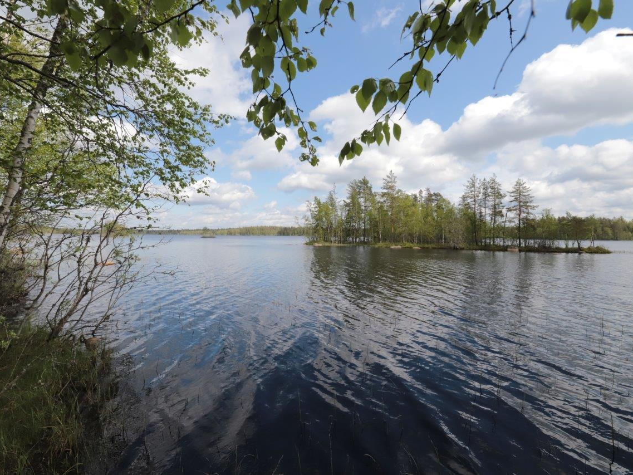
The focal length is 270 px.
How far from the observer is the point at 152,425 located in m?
6.28

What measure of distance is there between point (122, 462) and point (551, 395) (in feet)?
35.7

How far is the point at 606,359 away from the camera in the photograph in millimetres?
10095

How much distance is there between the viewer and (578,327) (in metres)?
13.4

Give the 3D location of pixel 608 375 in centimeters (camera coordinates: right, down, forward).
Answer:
(947, 449, 892)

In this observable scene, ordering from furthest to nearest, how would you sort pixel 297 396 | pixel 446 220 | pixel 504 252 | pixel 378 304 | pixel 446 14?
pixel 446 220
pixel 504 252
pixel 378 304
pixel 297 396
pixel 446 14

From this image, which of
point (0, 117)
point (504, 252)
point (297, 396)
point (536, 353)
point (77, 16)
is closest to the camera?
point (77, 16)

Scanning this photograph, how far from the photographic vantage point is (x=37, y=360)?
296 inches

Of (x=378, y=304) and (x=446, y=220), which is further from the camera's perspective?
(x=446, y=220)

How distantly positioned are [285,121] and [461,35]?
67.8 inches

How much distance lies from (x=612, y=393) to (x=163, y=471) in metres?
11.8

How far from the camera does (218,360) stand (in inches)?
382

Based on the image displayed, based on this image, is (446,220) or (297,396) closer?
(297,396)

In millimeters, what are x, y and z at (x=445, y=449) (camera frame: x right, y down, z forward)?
(2801, 4604, 5874)

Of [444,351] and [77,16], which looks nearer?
[77,16]

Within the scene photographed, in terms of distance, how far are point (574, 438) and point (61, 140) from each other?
1602 cm

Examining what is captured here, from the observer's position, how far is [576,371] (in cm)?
919

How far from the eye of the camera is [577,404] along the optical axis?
7.43 metres

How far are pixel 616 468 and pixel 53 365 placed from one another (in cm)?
1334

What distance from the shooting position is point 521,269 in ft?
113

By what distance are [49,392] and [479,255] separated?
6249 centimetres

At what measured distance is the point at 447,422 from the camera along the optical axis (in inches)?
263

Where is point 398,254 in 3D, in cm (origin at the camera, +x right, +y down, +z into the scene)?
(1653, 339, 5456)
